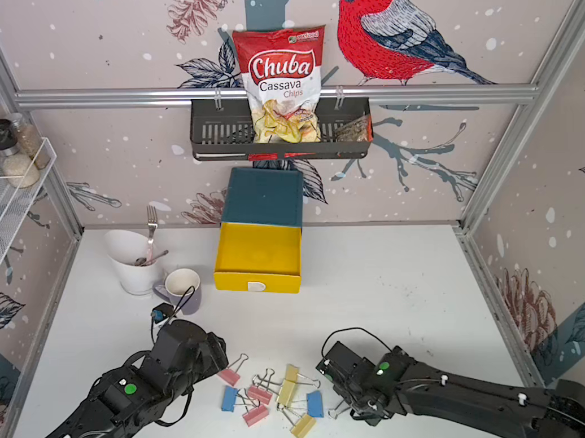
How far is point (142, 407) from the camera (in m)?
0.527
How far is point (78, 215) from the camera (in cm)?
124.6
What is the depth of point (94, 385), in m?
0.536
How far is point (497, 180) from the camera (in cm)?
112.2
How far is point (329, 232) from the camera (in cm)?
122.9
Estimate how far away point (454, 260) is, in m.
1.149
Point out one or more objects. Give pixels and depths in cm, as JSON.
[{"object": "pink binder clip", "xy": [260, 392], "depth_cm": 90.0}, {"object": "pink binder clip", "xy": [250, 416], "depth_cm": 86.2}, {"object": "white wire spice shelf", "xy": [0, 193], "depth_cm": 86.5}, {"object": "white utensil cup", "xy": [127, 251], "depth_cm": 105.3}, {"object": "black lid spice jar", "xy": [19, 169], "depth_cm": 84.2}, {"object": "metal fork", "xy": [152, 213], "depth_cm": 104.0}]
